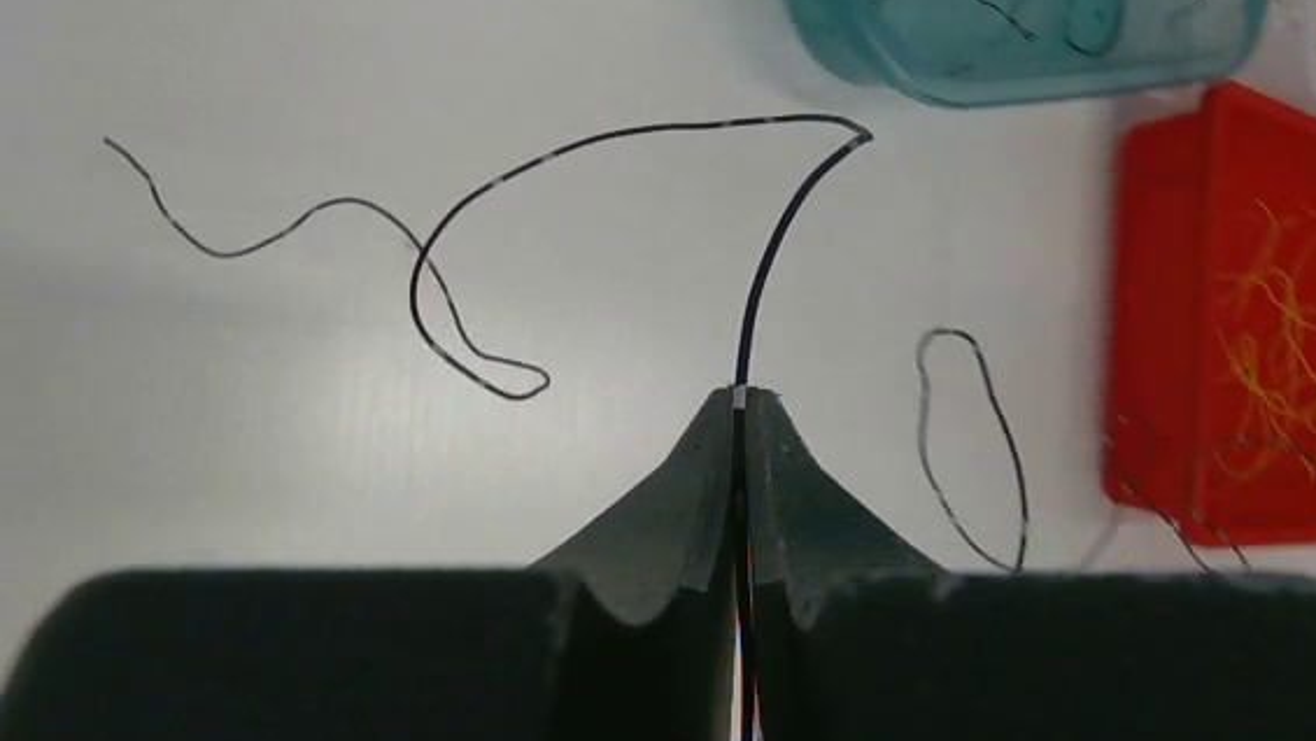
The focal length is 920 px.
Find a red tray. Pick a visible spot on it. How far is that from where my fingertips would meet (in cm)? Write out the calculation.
Where the fingertips would meet: at (740, 404), depth ≈ 14.9 cm
Red tray: at (1300, 387), depth ≈ 73.9 cm
Ahead = object depth − fingertip depth = 73.9 − 14.9 = 59.0 cm
Right of the fingertips ≈ 45.1 cm
Down from the fingertips ≈ 5.5 cm
Total distance = √(ahead² + right² + down²) = √(59.0² + 45.1² + 5.5²) = 74.5 cm
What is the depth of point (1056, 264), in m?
0.596
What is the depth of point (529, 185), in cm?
41.2
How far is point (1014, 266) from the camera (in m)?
0.576
